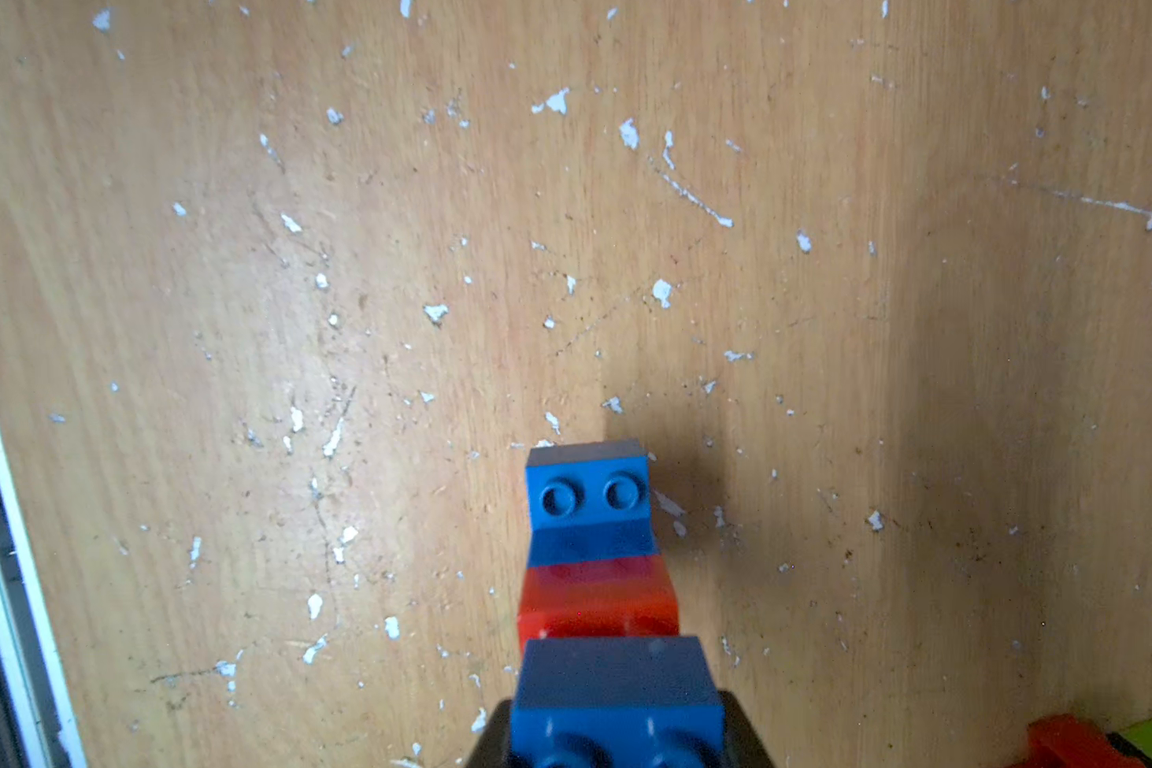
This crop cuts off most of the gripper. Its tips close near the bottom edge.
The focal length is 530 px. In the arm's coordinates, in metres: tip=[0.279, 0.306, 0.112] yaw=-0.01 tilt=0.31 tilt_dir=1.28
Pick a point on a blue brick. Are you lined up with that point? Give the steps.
Blue brick: pixel (617, 715)
Going straight down, the gripper lands at: (602, 726)
Error right in the picture ≈ 0.000 m
Error up in the picture ≈ 0.016 m
Picture right, in the arm's axes = (cos(yaw), sin(yaw)) = (cos(-0.01), sin(-0.01)) = (1.000, -0.010)
Picture up, in the arm's axes = (-sin(yaw), cos(yaw)) = (0.010, 1.000)
Move = error right × picture right + error up × picture up = 0.000 × (1.000, -0.010) + 0.016 × (0.010, 1.000) = (0.000, 0.016) m
Goal = tip + move = (0.279, 0.306) + (0.000, 0.016) = (0.279, 0.322) m
Length of the move = √(0.000² + 0.016²) = 0.016 m
Lined up (within 0.02 m)? 0.016 < 0.02, so yes
